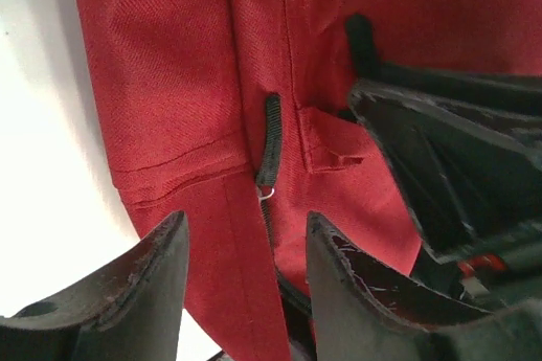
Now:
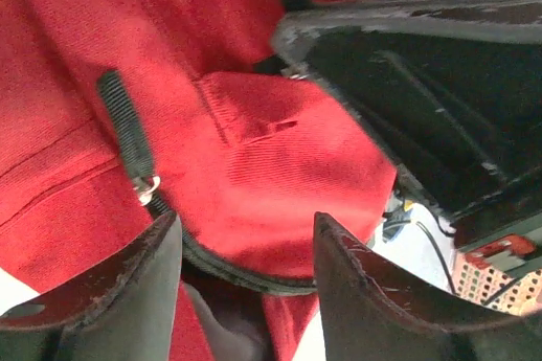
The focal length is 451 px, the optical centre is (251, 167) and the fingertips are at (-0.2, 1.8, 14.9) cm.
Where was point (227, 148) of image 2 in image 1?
[305, 170]
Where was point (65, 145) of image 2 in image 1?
[220, 145]
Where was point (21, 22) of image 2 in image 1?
[228, 46]
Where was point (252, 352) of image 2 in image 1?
out of view
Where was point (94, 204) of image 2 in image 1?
[218, 199]
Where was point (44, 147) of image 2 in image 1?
[208, 142]
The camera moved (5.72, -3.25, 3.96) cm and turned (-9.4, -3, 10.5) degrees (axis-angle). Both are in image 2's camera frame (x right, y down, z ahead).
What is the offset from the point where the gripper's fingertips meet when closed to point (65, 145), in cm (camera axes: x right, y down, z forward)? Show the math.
Same point in image 1: (220, 145)
Lens distortion: small
Without the rotation = (220, 145) rotated by (9.4, 3, -10.5) degrees = (233, 74)
Disparity in x = 233 - 65 = 168 px
Pixels from centre = 233 - 251 = -18 px
Depth = (focal length * move right - pixels from centre * move ahead) / disparity = (451 * 5.72 - (-18) * 3.96) / 168 = (2579.72 - (-71.28)) / 168 = 2651 / 168 = 15.8 cm
Right of the camera = (x - centre x) * depth / focal length = (65 - 251) * 15.8 / 451 = -6.5 cm
Down from the camera = (y - centre y) * depth / focal length = (145 - 167) * 15.8 / 451 = -0.8 cm
Offset = (right, down, depth) - fingertips = (-6.5, -0.8, 15.8) - (-0.2, 1.8, 14.9) = (-6.3, -2.6, 0.9) cm
Between the fingers? no
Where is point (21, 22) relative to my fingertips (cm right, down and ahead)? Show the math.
Same point in image 1: (228, 46)
Lens distortion: small
Without the rotation = (228, 46) rotated by (9.4, 3, -10.5) degrees = (221, -32)
Disparity in x = 221 - 21 = 200 px
Pixels from centre = 221 - 251 = -30 px
Depth = (focal length * move right - pixels from centre * move ahead) / disparity = (451 * 5.72 - (-30) * 3.96) / 200 = (2579.72 - (-118.8)) / 200 = 2698.52 / 200 = 13.5 cm
Right of the camera = (x - centre x) * depth / focal length = (21 - 251) * 13.5 / 451 = -6.9 cm
Down from the camera = (y - centre y) * depth / focal length = (22 - 167) * 13.5 / 451 = -4.3 cm
Offset = (right, down, depth) - fingertips = (-6.9, -4.3, 13.5) - (-0.2, 1.8, 14.9) = (-6.7, -6.1, -1.4) cm
Between the fingers? no
